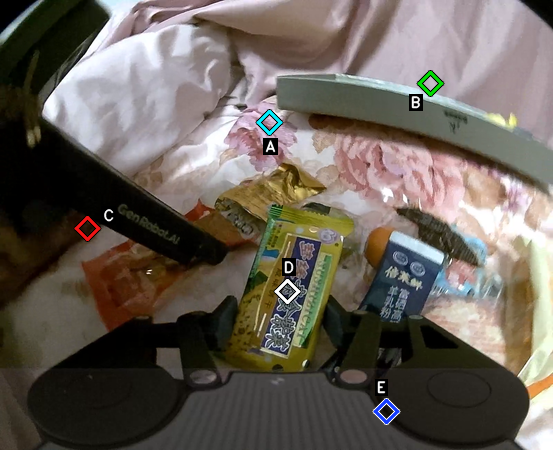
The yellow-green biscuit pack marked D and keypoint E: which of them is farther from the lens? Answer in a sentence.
Measured from the camera, the farther of the yellow-green biscuit pack marked D and keypoint E is the yellow-green biscuit pack marked D.
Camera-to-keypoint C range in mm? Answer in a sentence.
The camera sees keypoint C at a depth of 197 mm.
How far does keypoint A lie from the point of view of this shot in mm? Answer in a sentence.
The distance from the camera to keypoint A is 260 mm.
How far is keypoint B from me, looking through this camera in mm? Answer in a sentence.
The distance between the lens and keypoint B is 366 mm.
